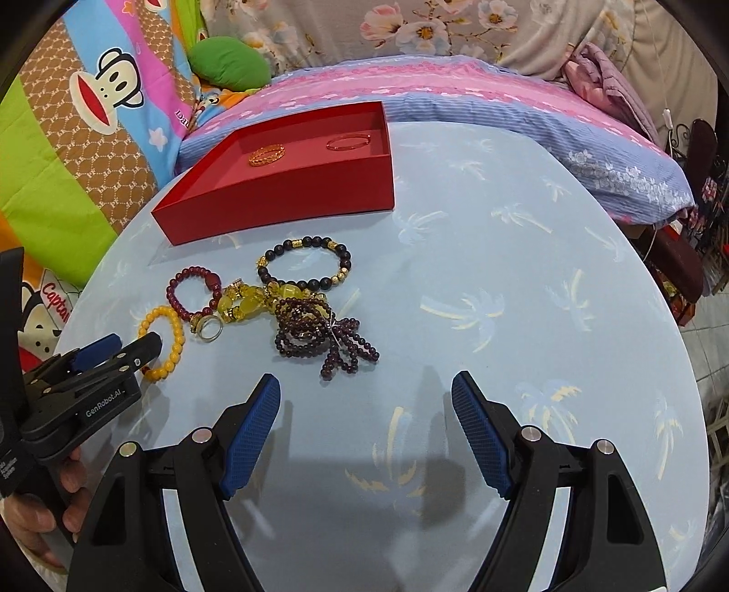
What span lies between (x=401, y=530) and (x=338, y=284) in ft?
0.492

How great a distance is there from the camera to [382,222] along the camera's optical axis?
0.221 meters

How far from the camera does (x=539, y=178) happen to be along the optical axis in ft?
0.813

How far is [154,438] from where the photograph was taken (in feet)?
0.429

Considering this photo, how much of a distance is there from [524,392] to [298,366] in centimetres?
12.5

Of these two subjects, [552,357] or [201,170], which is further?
[201,170]

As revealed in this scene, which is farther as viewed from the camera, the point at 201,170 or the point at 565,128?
the point at 565,128

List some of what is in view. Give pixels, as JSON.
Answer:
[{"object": "purple strand", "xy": [328, 339]}]

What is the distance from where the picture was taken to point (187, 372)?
0.160 metres

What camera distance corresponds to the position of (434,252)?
0.193 metres

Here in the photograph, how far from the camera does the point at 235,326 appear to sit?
177 millimetres

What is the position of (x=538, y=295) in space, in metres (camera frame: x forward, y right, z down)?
(0.160, 0.112, -0.007)

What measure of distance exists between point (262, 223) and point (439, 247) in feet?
0.513

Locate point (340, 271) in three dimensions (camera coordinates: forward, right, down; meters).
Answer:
(0.187, -0.017, -0.023)

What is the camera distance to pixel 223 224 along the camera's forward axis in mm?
235

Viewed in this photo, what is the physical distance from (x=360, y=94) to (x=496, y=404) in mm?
571

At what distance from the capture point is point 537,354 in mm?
137

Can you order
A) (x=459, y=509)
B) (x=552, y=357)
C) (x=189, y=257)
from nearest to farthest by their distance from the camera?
(x=459, y=509) → (x=552, y=357) → (x=189, y=257)
